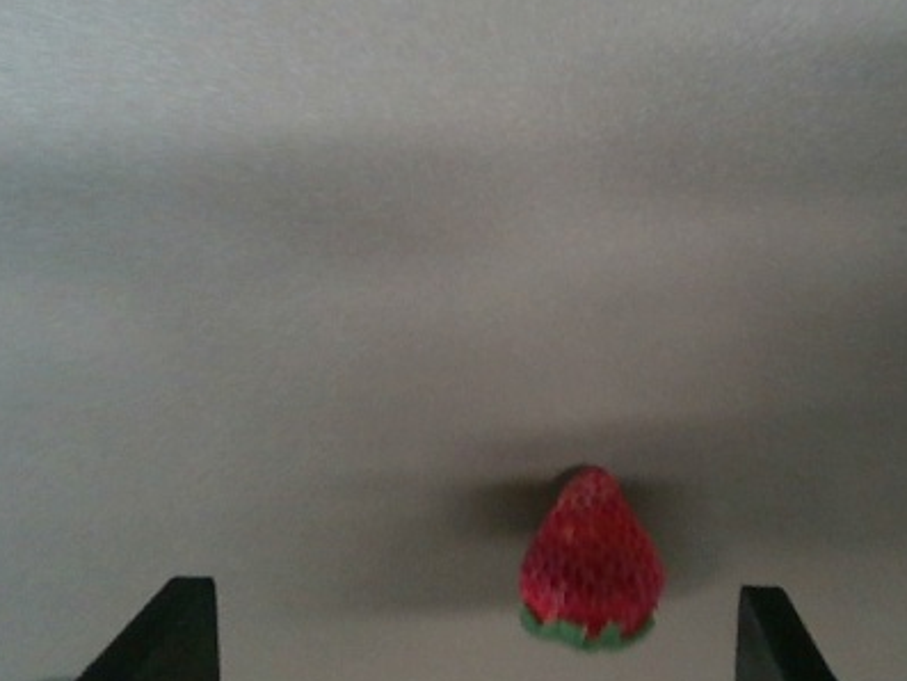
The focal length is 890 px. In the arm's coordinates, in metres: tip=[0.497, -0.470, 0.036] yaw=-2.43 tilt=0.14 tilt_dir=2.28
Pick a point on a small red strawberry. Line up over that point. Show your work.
Small red strawberry: at (590, 579)
Going straight down, the gripper lands at: (490, 528)
Offset right in the image ~ 0.022 m
Offset up in the image ~ 0.001 m
Image right, in the arm's axes = (cos(yaw), sin(yaw)) = (cos(-2.43), sin(-2.43)) = (-0.757, -0.653)
Image up, in the arm's axes = (-sin(yaw), cos(yaw)) = (0.653, -0.757)
Move = offset right * image right + offset up * image up = 0.022 * (-0.757, -0.653) + 0.001 * (0.653, -0.757) = (-0.016, -0.015) m
New position = tip + move = (0.497, -0.470) + (-0.016, -0.015) = (0.481, -0.485) m
Length of the move = sqrt((-0.016)**2 + (-0.015)**2) = 0.022 m
Lined up before moving (within 0.02 m)? 0.022 >= 0.02, so no
